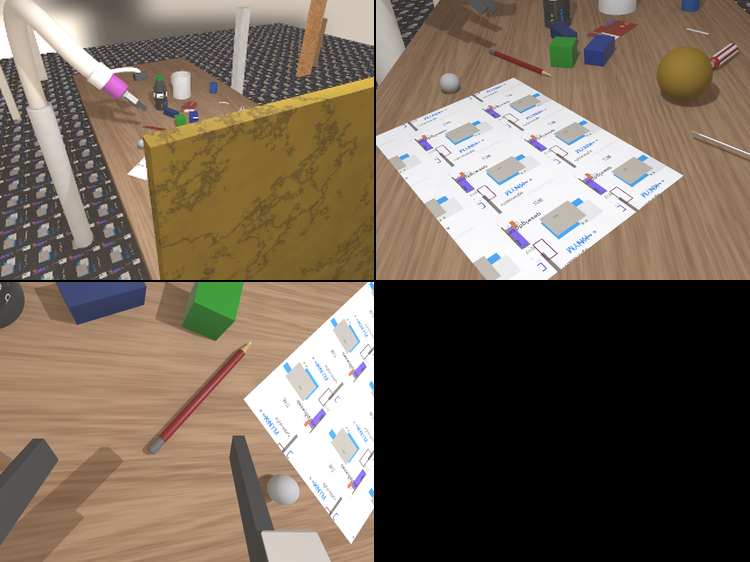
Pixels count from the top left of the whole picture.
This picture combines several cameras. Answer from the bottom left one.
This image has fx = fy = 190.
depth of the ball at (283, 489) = 17 cm.
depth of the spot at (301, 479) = 20 cm.
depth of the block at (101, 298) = 13 cm.
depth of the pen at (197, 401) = 16 cm.
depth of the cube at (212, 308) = 14 cm.
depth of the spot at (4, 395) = 13 cm.
